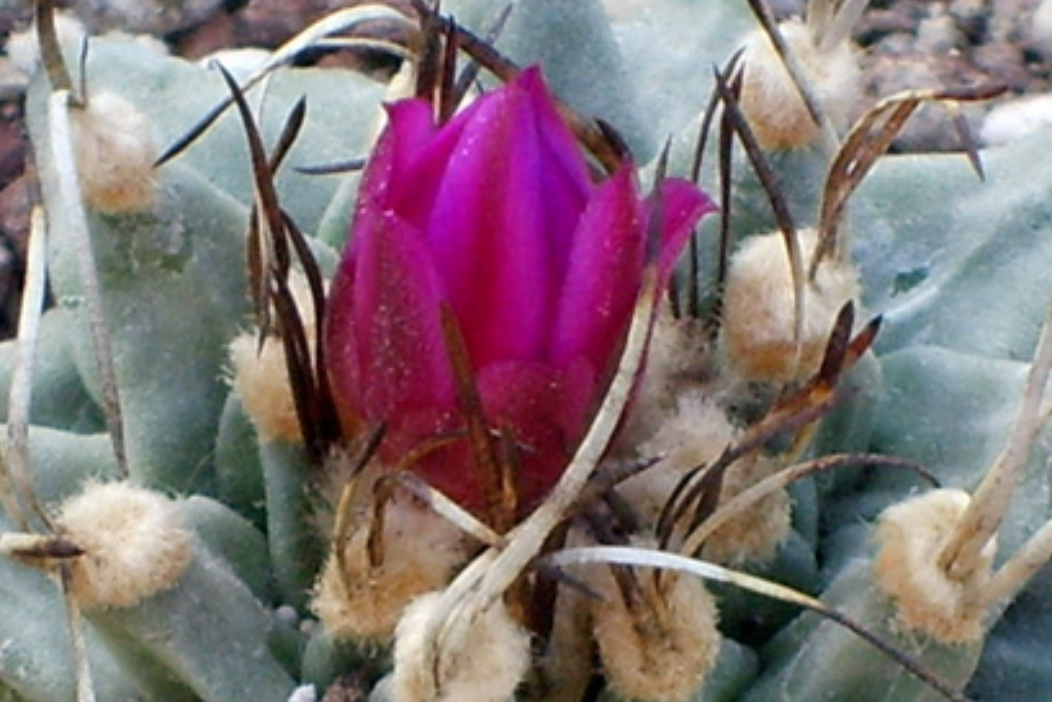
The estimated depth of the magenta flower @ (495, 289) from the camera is 16.6 cm.
